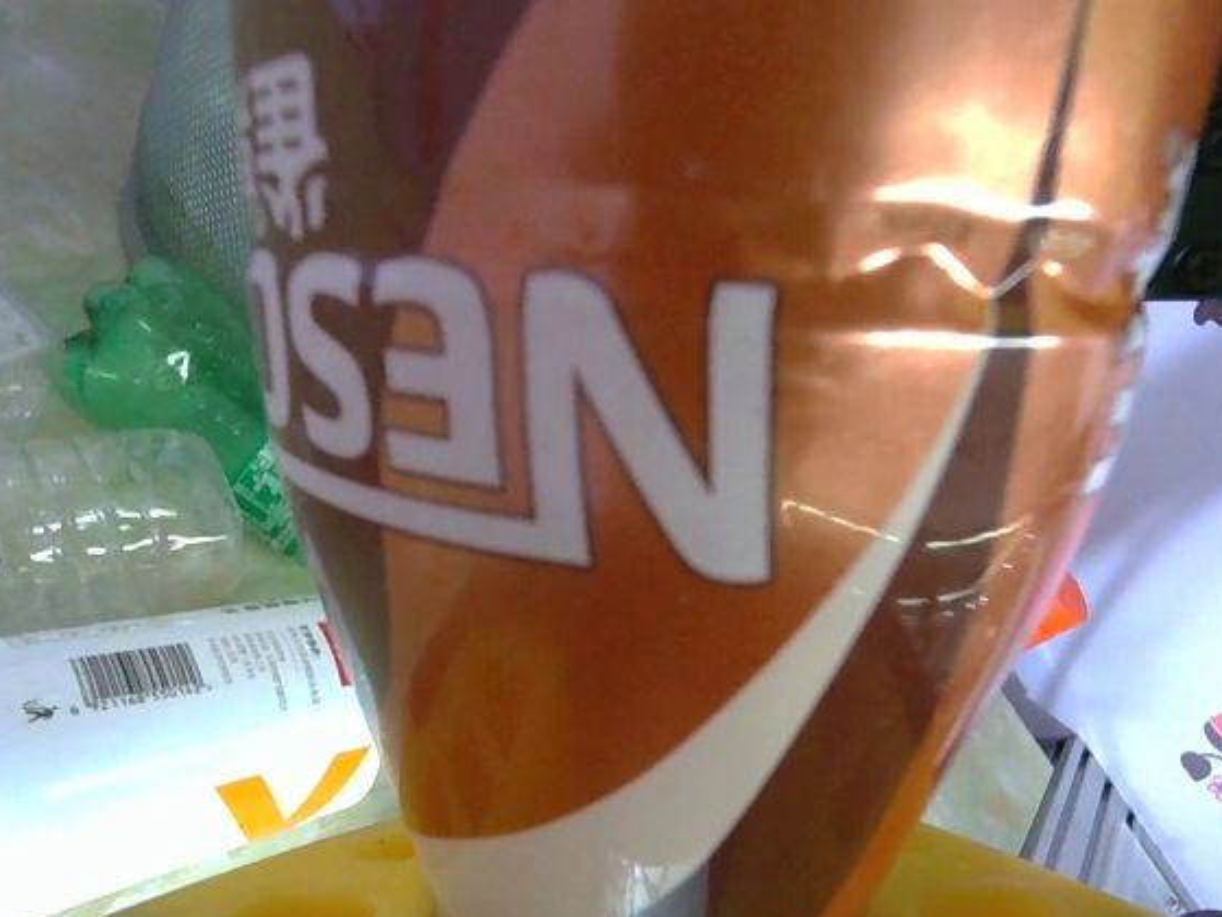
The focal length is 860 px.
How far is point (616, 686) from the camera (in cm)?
5.1
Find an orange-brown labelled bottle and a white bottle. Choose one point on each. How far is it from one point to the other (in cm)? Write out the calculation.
Orange-brown labelled bottle: pixel (701, 332), depth ~ 4.4 cm
White bottle: pixel (101, 758), depth ~ 19.1 cm
Gap across the image ~ 13.6 cm
Depth gap = 19.1 - 4.4 = 14.7 cm
Total distance = sqrt(gap across the image**2 + depth gap**2) = sqrt(13.6**2 + 14.7**2) = 20.0 cm
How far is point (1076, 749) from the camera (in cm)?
69.1
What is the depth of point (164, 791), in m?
0.20
